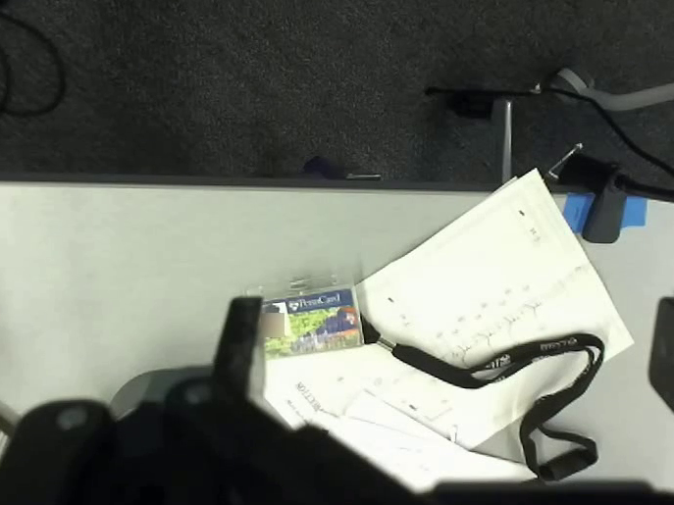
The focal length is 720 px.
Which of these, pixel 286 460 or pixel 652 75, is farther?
pixel 652 75

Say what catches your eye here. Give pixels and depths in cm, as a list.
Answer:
- grey table [28,267]: 56.1 cm

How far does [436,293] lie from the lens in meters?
0.622

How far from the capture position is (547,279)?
2.074 feet

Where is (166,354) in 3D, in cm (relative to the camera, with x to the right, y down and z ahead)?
(-14.5, 8.6, 60.8)

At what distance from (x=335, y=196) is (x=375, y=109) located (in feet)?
2.503

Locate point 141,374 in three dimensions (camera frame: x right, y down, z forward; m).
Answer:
(-0.165, 0.102, 0.606)

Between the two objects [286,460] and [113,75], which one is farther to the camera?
[113,75]

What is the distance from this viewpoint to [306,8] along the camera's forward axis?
1.225 metres

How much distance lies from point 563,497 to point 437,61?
126.0 cm

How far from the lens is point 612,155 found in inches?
54.77

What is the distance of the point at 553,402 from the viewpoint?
2.181 ft

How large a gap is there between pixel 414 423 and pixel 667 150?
0.990 m

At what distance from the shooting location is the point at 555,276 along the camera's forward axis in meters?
0.632

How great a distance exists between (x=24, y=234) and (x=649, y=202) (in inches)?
20.28

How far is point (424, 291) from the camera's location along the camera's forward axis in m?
0.620

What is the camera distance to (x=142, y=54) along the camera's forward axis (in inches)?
47.94

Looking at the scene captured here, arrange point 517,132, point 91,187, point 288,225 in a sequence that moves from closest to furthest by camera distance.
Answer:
point 91,187 < point 288,225 < point 517,132
